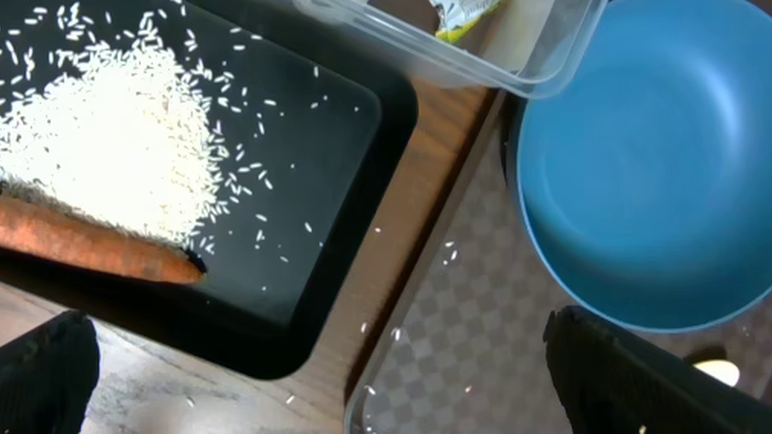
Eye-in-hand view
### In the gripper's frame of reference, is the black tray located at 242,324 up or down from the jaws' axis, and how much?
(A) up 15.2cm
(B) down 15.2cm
(B)

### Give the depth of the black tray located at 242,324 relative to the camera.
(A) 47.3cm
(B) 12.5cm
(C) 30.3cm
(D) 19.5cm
(C)

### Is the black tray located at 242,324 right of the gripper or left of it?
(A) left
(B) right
(A)

